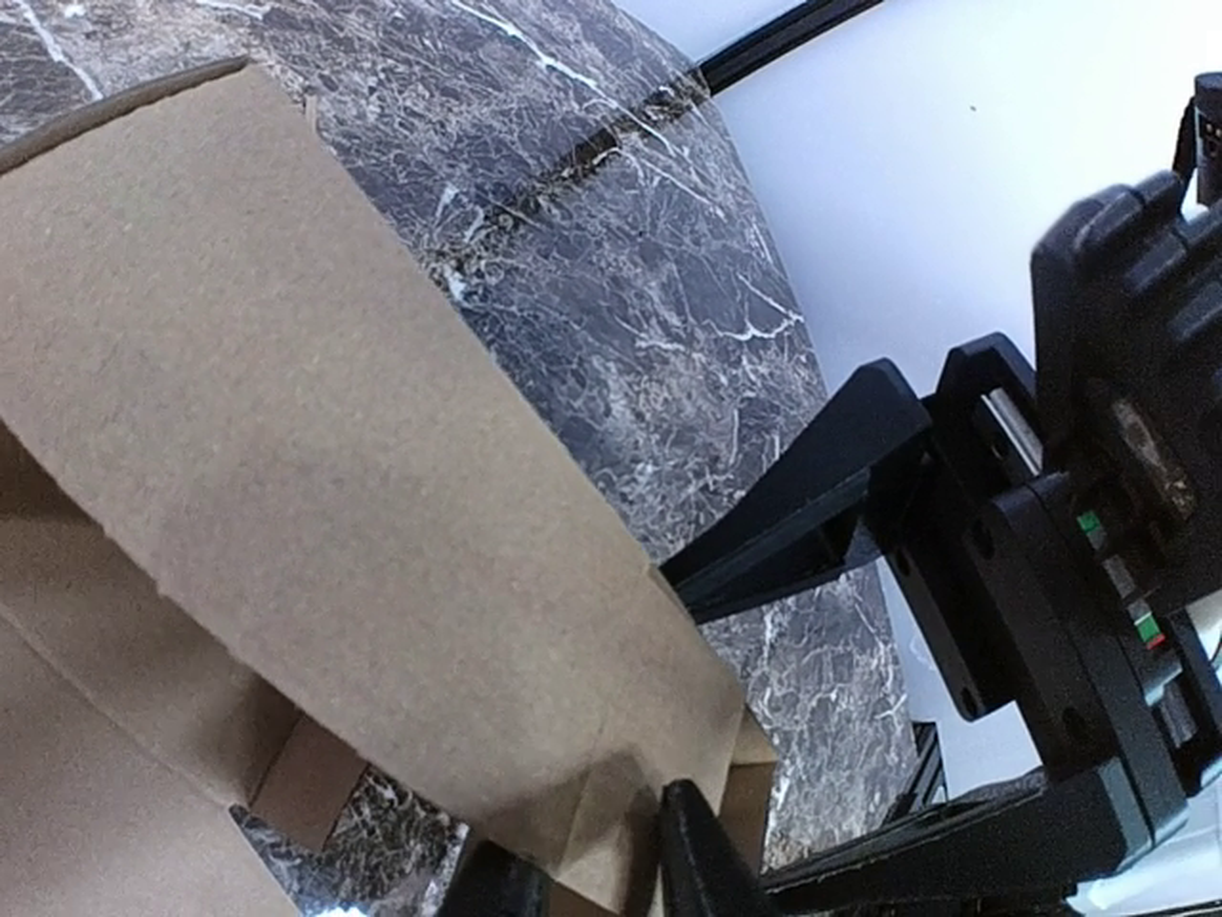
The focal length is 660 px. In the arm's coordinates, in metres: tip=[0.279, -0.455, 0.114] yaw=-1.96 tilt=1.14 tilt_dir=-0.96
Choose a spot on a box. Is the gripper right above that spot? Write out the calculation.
Box: pixel (287, 440)
Going straight down, the gripper lands at: (610, 808)
Gap right in the picture ~ -0.061 m
Gap up in the picture ~ 0.038 m
Picture right, in the arm's axes = (cos(yaw), sin(yaw)) = (cos(-1.96), sin(-1.96)) = (-0.379, -0.925)
Picture up, in the arm's axes = (-sin(yaw), cos(yaw)) = (0.925, -0.379)
Move = gap right * picture right + gap up * picture up = -0.061 * (-0.379, -0.925) + 0.038 * (0.925, -0.379) = (0.058, 0.042) m
Target = tip + move = (0.279, -0.455) + (0.058, 0.042) = (0.337, -0.413) m
Distance to move = sqrt(0.058**2 + 0.042**2) = 0.072 m
Lined up (within 0.02 m)? 0.072 >= 0.02, so no
